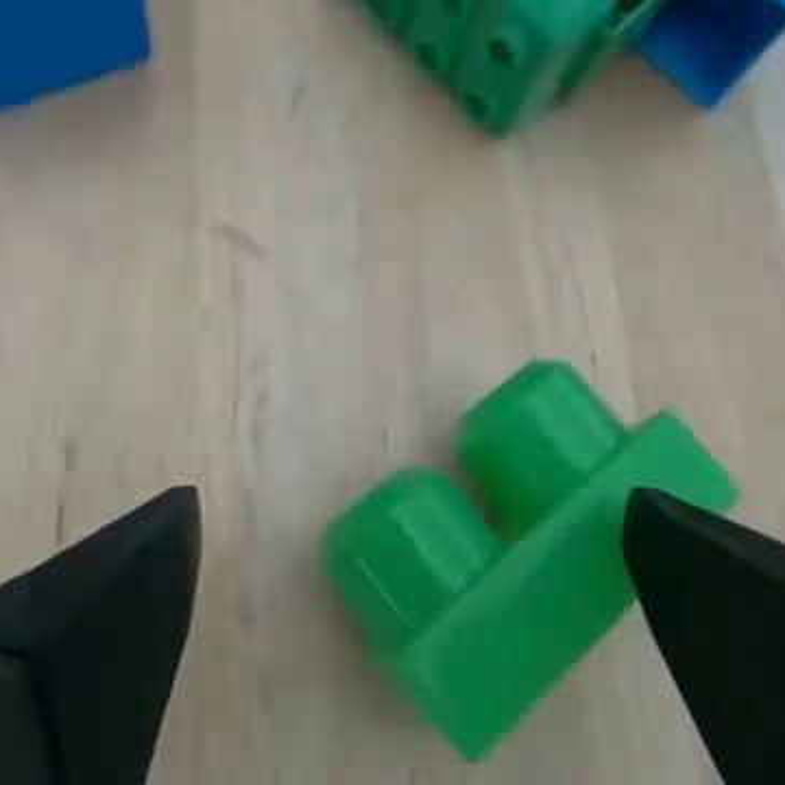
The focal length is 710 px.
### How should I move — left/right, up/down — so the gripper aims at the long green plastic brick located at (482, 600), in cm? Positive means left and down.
[-0.9, 0.9]

